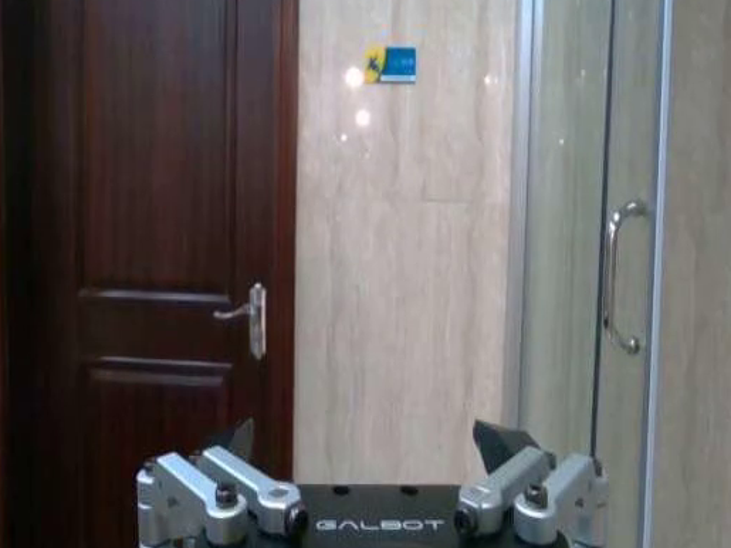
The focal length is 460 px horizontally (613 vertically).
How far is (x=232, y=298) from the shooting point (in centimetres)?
121.3

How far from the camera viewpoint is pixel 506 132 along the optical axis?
1105 mm

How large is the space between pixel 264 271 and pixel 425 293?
0.42m

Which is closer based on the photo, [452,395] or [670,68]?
[670,68]

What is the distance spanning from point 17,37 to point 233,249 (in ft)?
2.27

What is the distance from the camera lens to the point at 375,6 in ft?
3.59

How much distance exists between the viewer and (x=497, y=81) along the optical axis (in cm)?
110.1

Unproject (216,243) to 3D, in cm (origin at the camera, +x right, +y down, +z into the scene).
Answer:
(-40.0, -6.2, 120.8)

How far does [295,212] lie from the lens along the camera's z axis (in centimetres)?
109.2

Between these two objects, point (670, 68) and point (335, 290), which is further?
point (335, 290)

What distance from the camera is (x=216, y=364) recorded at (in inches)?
48.00

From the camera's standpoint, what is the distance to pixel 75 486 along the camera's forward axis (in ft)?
4.04

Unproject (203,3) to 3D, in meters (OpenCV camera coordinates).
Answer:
(-0.426, -0.533, 1.185)

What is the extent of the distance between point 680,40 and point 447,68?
1.650 ft

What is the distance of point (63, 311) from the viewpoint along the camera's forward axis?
1.21 metres

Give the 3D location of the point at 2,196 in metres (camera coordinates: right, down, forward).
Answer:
(-0.925, -0.148, 1.110)

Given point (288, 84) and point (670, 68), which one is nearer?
point (670, 68)

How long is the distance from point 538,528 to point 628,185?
0.67m

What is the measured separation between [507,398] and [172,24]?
1109 millimetres

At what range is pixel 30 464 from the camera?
3.985 ft

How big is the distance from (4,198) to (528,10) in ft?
4.37
